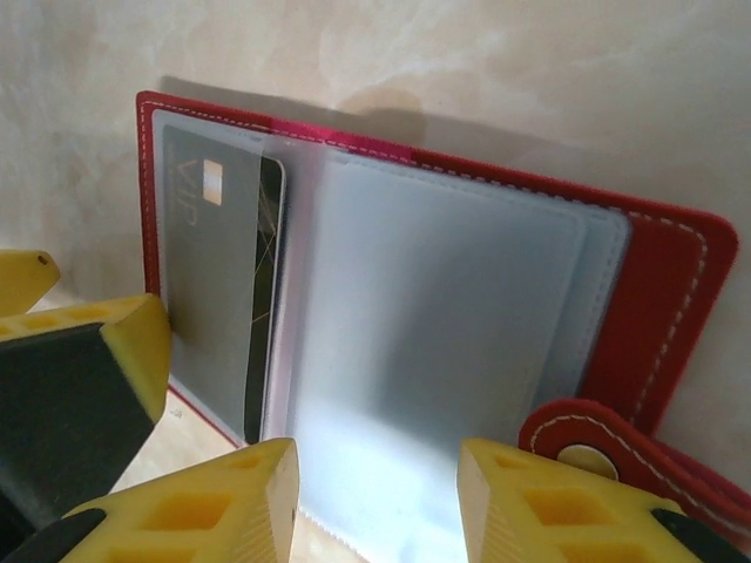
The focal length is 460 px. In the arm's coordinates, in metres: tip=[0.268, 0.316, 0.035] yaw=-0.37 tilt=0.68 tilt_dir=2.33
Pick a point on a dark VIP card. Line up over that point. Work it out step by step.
Dark VIP card: pixel (224, 282)
Going straight down, the gripper lands at: (417, 431)
Offset right in the picture: about -0.064 m
Offset up in the picture: about 0.029 m
Picture right, in the arm's axes = (cos(yaw), sin(yaw)) = (cos(-0.37), sin(-0.37)) = (0.932, -0.362)
Picture up, in the arm's axes = (-sin(yaw), cos(yaw)) = (0.362, 0.932)
Move = offset right * picture right + offset up * picture up = -0.064 * (0.932, -0.362) + 0.029 * (0.362, 0.932) = (-0.049, 0.050) m
Target = tip + move = (0.268, 0.316) + (-0.049, 0.050) = (0.219, 0.366) m
Length of the move = sqrt((-0.049)^2 + 0.050^2) = 0.070 m
Already lined up (within 0.02 m)? 0.070 >= 0.02, so no
